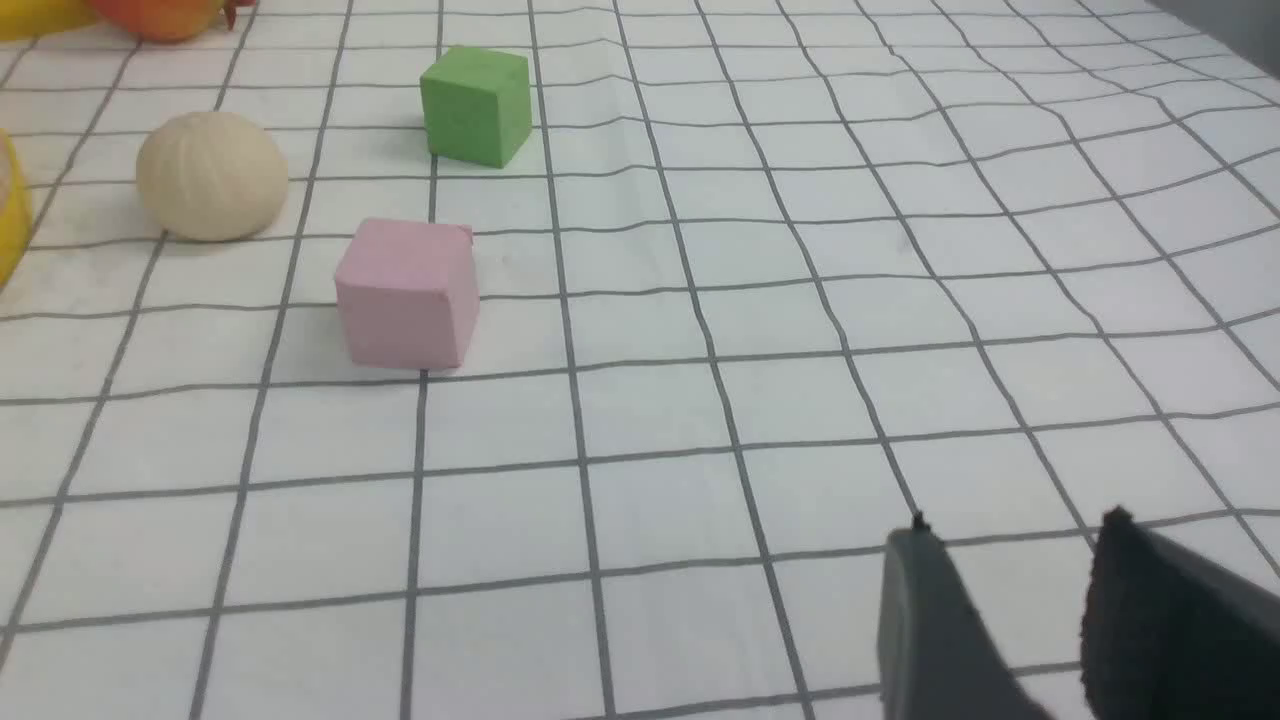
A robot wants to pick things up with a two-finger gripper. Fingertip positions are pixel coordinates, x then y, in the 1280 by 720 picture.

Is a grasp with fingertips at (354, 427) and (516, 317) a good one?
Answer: No

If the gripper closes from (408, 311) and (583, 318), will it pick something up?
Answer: No

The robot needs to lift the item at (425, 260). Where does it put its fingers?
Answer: [[328, 308], [505, 319]]

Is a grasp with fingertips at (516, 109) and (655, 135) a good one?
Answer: No

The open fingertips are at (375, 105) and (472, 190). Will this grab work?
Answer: No

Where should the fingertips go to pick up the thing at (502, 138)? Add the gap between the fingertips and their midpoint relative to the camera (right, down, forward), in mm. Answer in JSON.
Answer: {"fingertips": [[393, 118], [562, 145]], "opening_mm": 78, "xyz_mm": [-79, -107, 396]}

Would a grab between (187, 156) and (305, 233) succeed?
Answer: Yes

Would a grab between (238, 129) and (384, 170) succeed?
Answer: No

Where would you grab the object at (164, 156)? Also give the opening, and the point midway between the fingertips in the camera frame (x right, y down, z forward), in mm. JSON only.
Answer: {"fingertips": [[129, 232], [310, 174]], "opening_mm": 69, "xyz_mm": [-166, -66, 347]}

